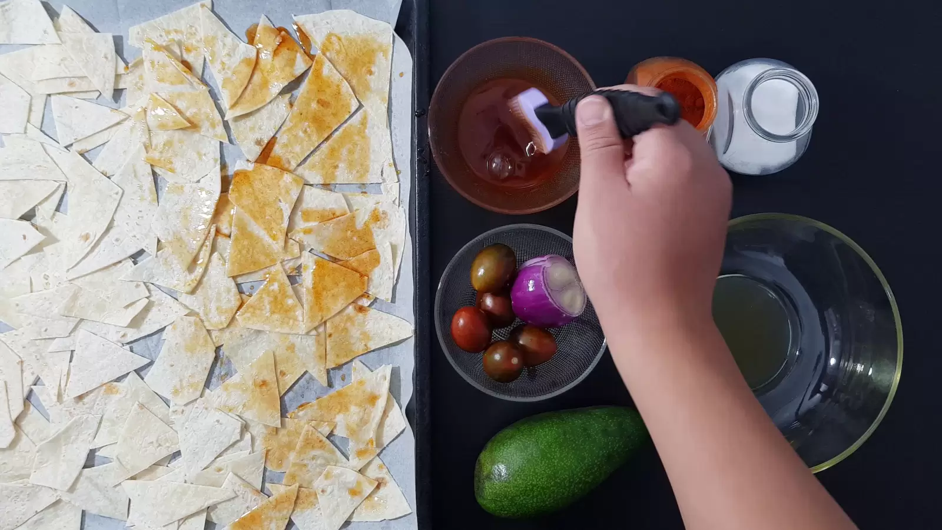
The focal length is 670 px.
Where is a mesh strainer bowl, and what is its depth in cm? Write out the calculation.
Location: (567, 338)
Opposite edges: (471, 241), (561, 392)
Apparent span = sqrt((561 - 471)**2 + (392 - 241)**2) = 176 px
Real span ~ 12.7 cm
Depth = focal length * real span / apparent span = 670 * 12.7 / 176 = 48.3 cm
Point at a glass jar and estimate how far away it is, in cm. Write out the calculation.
Location: (763, 116)
Opposite edges: (746, 174), (779, 60)
Apparent span = sqrt((779 - 746)**2 + (174 - 60)**2) = 119 px
Real span ~ 8.2 cm
Depth = focal length * real span / apparent span = 670 * 8.2 / 119 = 46.2 cm
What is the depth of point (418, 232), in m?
0.508
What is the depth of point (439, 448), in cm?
50.5
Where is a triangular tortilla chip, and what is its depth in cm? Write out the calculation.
Location: (314, 114)
Opposite edges: (281, 168), (339, 73)
Apparent span = sqrt((339 - 281)**2 + (168 - 73)**2) = 111 px
Real span ~ 8.7 cm
Depth = focal length * real span / apparent span = 670 * 8.7 / 111 = 52.5 cm
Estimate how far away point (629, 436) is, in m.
0.465
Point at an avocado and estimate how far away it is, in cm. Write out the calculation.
Location: (555, 459)
Opposite edges: (476, 493), (642, 421)
Apparent span = sqrt((642 - 476)**2 + (493 - 421)**2) = 181 px
Real span ~ 12.2 cm
Depth = focal length * real span / apparent span = 670 * 12.2 / 181 = 45.2 cm
